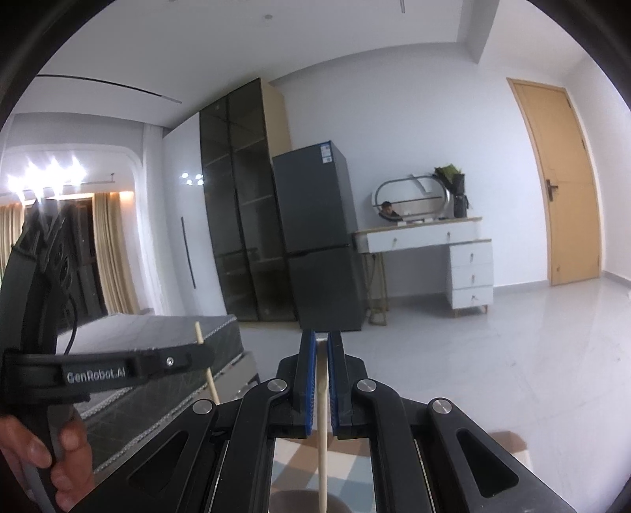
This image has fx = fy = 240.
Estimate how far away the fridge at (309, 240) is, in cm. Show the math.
True size ≈ 50.6 cm
Edge pixels: (284, 245), (352, 234)
Size in the image = √((352 - 284)² + (245 - 234)²) = 69 px
Distance = focal length × true size / size in the image = 240 × 50.6 / 69 = 176.0 cm
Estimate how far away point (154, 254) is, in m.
2.19
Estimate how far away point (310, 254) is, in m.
1.74
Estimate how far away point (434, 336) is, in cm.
145.6
